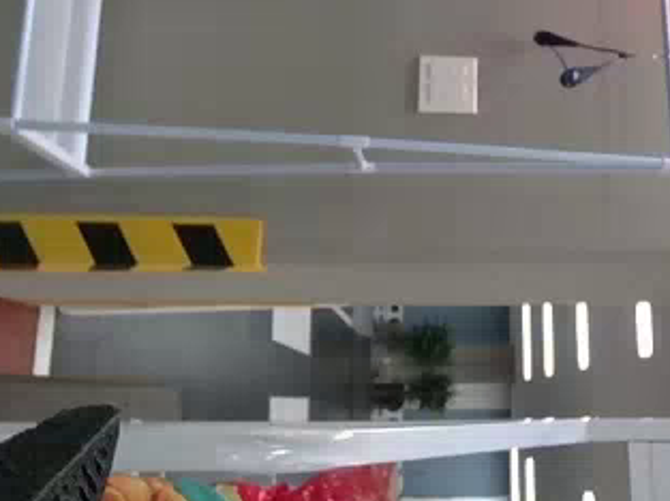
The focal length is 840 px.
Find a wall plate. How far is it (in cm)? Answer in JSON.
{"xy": [450, 84], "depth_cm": 172.0}
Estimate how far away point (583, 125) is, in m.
1.696
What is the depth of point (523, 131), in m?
1.692
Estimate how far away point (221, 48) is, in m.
1.744
